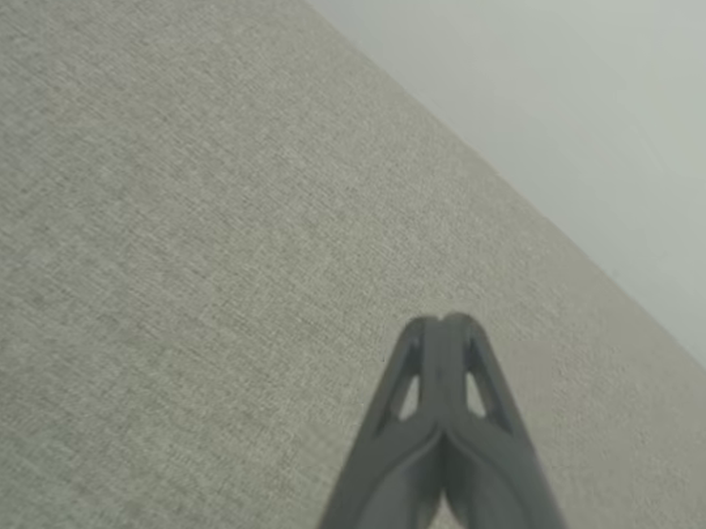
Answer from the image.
> Find the depth of the point at (234, 174).
268 millimeters
> The point at (47, 4) is how far from the camera?
271 millimeters
> Where along the depth axis is the point at (177, 304), counting from the camera?
216 millimeters
